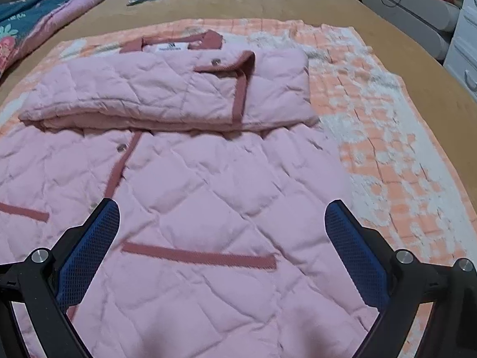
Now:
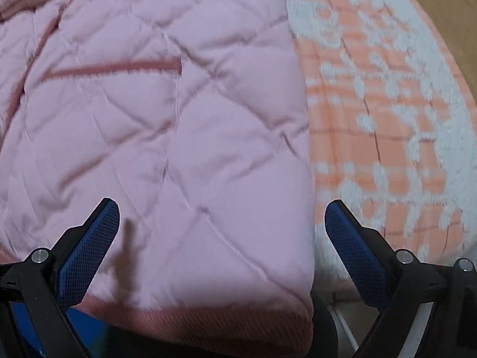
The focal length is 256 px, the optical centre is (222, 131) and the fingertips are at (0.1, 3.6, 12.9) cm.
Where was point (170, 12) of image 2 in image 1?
[258, 203]
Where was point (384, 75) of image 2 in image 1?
[421, 242]
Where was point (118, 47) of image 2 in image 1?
[211, 235]
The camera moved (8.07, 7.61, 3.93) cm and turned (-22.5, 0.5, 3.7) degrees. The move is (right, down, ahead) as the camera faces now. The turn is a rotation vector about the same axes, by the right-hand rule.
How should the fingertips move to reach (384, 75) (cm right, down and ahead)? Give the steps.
Same point in image 1: (421, 242)
Lens distortion: too large to triangulate
Estimated depth: about 19.7 cm
Right of the camera: about 15.0 cm
Down from the camera: about -5.1 cm
Offset = (right, down, depth) - fingertips = (15.0, -5.1, 19.7) - (0.1, 3.6, 12.9) = (14.9, -8.7, 6.8) cm
Between the fingers? no
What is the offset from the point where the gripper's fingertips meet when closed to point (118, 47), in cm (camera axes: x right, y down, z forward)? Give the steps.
Same point in image 1: (211, 235)
Lens distortion: too large to triangulate
Estimated depth: about 19.9 cm
Right of the camera: about -9.0 cm
Down from the camera: about -7.2 cm
Offset = (right, down, depth) - fingertips = (-9.0, -7.2, 19.9) - (0.1, 3.6, 12.9) = (-9.1, -10.8, 7.0) cm
Between the fingers? no
